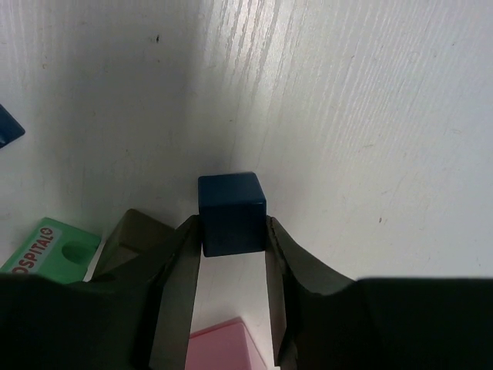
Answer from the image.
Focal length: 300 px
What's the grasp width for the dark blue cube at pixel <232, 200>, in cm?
3 centimetres
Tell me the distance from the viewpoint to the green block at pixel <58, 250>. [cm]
14 centimetres
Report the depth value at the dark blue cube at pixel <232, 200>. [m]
0.13 metres
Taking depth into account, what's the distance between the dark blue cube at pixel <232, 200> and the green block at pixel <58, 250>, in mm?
84 millimetres
